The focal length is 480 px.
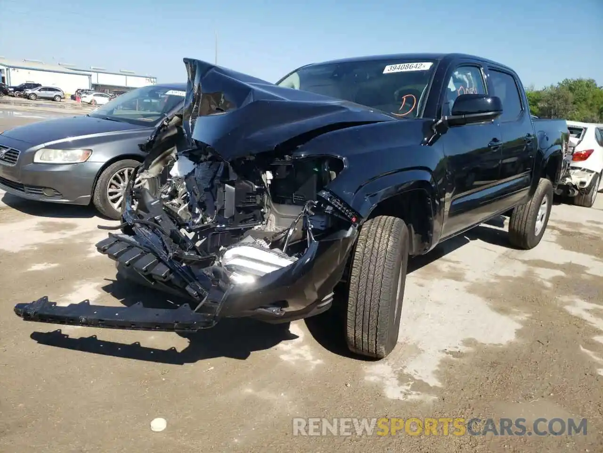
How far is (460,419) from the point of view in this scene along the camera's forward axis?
8.30ft

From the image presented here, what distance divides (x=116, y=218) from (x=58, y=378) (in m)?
3.20

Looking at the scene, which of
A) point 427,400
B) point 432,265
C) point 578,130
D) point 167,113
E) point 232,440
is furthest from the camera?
point 578,130

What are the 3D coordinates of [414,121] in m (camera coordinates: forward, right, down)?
(3.14, 0.74, -0.69)

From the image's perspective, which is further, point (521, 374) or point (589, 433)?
point (521, 374)

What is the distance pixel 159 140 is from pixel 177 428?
7.25 feet

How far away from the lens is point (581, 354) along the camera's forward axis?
3303 mm

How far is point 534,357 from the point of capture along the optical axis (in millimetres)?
3215

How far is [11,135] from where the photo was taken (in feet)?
18.4

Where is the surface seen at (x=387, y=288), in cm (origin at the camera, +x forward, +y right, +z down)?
(271, 49, 35)

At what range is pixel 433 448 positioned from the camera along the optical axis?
2303mm

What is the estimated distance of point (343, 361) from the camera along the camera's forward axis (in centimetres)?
301

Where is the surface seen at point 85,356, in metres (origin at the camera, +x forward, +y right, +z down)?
(2.87, -1.30, 0.78)

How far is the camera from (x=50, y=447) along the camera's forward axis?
2.15 m

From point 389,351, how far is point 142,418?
1491mm

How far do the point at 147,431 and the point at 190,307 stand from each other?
0.62m

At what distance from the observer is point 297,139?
261 centimetres

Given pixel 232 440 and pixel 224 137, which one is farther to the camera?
pixel 224 137

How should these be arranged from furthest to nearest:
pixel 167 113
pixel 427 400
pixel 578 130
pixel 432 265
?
pixel 578 130 → pixel 167 113 → pixel 432 265 → pixel 427 400

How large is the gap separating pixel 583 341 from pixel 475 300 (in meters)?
0.88

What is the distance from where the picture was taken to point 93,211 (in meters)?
5.99

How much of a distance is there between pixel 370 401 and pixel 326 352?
544 mm

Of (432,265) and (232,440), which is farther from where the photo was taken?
(432,265)
